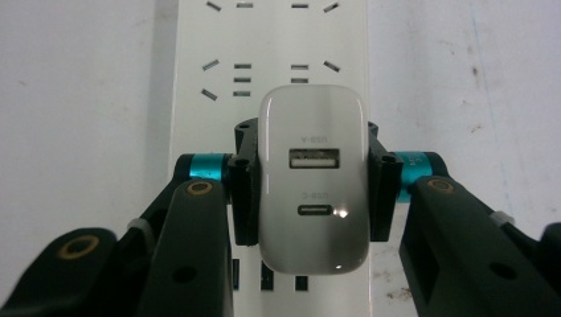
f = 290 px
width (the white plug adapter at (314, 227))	3.2 centimetres
